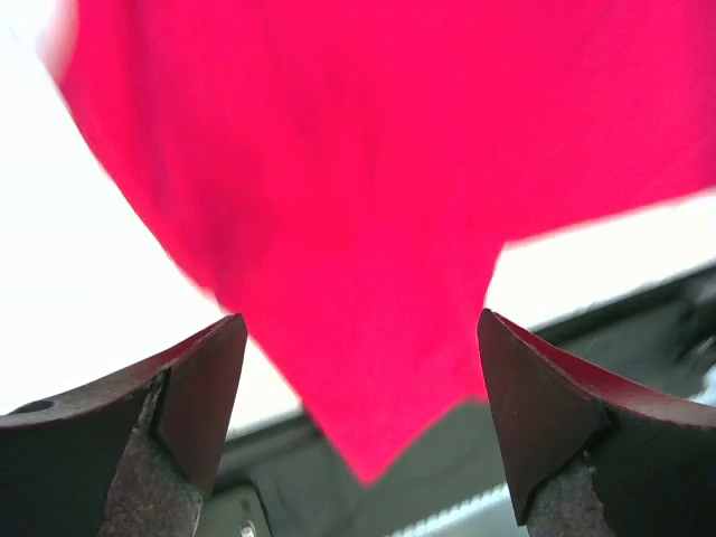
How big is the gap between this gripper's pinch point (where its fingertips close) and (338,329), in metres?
0.156

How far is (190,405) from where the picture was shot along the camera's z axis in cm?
10.4

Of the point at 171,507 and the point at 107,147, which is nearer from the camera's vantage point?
the point at 171,507

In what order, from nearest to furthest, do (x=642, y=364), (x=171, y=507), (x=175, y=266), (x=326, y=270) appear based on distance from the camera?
1. (x=171, y=507)
2. (x=175, y=266)
3. (x=326, y=270)
4. (x=642, y=364)

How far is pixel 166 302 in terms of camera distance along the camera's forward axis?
0.879 ft

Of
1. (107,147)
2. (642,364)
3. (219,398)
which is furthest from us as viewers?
(642,364)

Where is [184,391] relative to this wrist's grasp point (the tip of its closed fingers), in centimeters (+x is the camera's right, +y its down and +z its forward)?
(-4.0, 0.9, -4.9)

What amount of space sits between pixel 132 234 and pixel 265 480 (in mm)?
195

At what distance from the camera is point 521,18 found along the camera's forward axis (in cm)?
29.1

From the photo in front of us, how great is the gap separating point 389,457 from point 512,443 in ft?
0.810

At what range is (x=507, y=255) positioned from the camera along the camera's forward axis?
335 mm

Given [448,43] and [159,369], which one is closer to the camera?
[159,369]

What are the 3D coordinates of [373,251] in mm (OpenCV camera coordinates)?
(6, -13, 295)

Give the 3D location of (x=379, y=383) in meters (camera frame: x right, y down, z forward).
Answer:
(0.011, 0.083, 0.323)

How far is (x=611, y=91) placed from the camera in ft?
1.069

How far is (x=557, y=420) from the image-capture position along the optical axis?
3.52 inches

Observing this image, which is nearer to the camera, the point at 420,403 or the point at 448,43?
the point at 448,43

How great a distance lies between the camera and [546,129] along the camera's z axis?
0.316 m

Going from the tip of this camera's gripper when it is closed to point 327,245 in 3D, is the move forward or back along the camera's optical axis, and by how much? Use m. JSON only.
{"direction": "forward", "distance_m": 0.135}

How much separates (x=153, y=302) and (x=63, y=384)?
0.072m

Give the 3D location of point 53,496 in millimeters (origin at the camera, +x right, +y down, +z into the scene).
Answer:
(-43, 31, 60)

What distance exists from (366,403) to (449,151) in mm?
189

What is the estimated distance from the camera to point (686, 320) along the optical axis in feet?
1.345

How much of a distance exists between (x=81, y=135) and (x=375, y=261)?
0.185 metres

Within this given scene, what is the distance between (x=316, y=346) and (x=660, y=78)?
0.333 m

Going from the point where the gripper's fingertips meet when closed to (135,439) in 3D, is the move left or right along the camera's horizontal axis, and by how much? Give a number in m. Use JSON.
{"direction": "left", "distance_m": 0.040}

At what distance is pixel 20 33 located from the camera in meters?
0.217
